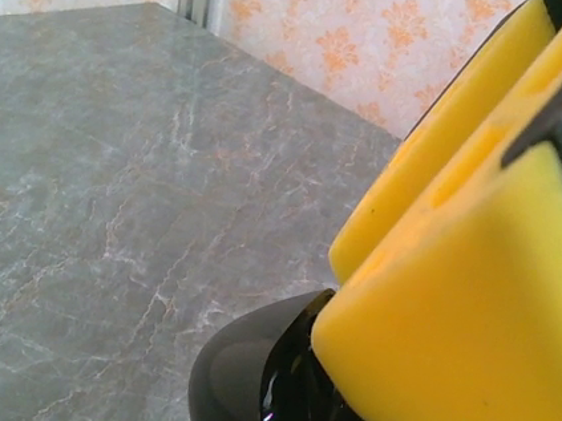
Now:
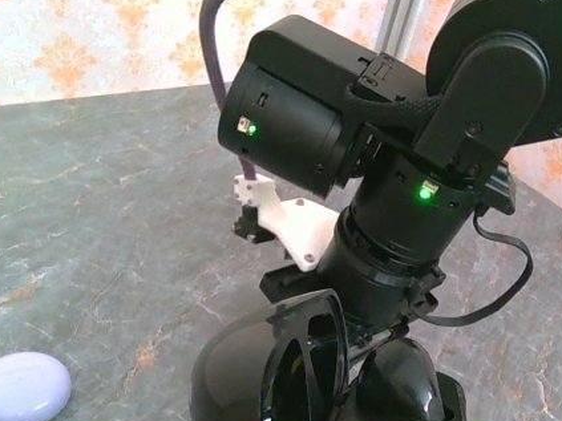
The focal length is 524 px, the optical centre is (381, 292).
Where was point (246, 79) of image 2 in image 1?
moved
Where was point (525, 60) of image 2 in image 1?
out of view
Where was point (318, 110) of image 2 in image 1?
out of view
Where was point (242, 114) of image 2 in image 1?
moved
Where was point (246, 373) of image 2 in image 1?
on the gripper
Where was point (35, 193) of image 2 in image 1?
out of view
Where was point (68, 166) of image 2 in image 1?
out of view
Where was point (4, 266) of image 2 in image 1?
out of view
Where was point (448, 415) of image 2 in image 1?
on the gripper
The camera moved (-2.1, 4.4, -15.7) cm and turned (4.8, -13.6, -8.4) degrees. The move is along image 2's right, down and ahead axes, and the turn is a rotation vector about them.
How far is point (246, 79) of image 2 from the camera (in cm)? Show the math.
In image 1: it moved, so can't triangulate
Depth by eye: about 23.0 cm
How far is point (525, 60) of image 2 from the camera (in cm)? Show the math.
In image 1: out of view, so can't triangulate
Depth by eye: about 18.1 cm
